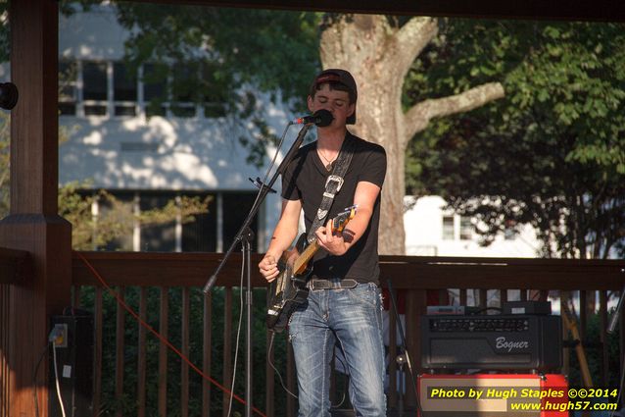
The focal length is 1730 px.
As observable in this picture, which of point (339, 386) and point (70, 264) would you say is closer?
point (70, 264)

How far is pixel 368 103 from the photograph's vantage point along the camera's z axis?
23407 millimetres

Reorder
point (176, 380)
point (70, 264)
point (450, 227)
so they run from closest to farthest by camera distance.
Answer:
point (70, 264) < point (176, 380) < point (450, 227)

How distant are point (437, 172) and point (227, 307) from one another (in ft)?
75.1

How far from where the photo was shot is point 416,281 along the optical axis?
11.3 m

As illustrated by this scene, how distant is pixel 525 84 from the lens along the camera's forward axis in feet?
81.7

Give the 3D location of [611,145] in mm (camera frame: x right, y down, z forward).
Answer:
(4579, -959, 26453)

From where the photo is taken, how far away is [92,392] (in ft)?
33.2

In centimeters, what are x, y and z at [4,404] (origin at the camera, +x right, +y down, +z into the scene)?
(-180, 114, 1007)

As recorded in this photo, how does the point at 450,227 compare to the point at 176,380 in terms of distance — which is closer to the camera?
the point at 176,380

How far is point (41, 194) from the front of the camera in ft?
33.5

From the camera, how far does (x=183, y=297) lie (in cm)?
1099

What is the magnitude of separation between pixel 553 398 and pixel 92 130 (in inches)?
1375

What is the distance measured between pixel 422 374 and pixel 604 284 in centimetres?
239

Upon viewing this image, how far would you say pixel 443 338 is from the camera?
9599 millimetres

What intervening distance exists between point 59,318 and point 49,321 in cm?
11

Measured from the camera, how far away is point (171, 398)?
40.7ft

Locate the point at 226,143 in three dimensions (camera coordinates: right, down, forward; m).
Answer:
(-2.12, -1.60, 42.83)

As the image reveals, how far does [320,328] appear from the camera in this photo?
25.4 ft

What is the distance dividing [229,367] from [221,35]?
18.4 meters

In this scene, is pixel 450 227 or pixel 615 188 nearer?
pixel 615 188

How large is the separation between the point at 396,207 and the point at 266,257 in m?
16.0

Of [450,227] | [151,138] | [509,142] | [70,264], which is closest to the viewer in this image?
[70,264]
